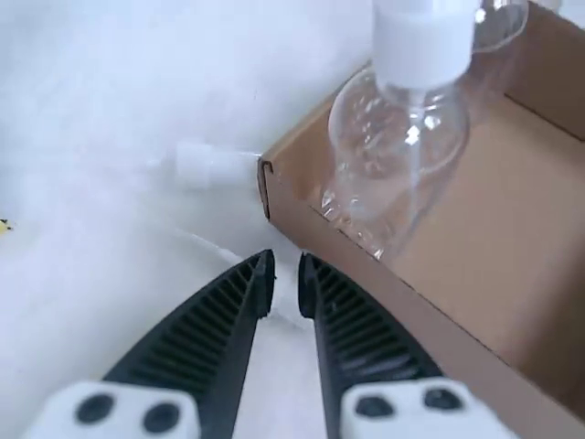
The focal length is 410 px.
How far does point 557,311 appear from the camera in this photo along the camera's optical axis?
0.195 metres

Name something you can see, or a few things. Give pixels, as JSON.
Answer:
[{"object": "capped bottle", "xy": [393, 137]}]

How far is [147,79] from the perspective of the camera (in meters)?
0.254

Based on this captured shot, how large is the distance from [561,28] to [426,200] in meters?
0.110

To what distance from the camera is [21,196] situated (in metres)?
0.212

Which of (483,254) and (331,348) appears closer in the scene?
(331,348)

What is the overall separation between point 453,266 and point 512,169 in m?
0.073

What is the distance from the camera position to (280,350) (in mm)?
182

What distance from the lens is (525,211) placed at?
219 mm

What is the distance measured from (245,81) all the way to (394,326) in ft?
0.660

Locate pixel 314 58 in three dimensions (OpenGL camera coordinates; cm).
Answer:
(1.0, 10.6, -27.1)

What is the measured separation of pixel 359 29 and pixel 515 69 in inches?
4.15

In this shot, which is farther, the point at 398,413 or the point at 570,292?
the point at 570,292

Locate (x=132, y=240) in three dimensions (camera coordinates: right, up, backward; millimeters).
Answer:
(-82, -10, -204)

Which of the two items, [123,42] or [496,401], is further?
[123,42]

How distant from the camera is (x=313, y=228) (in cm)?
17.2

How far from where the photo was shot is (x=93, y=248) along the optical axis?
20.1 cm

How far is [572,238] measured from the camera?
213mm
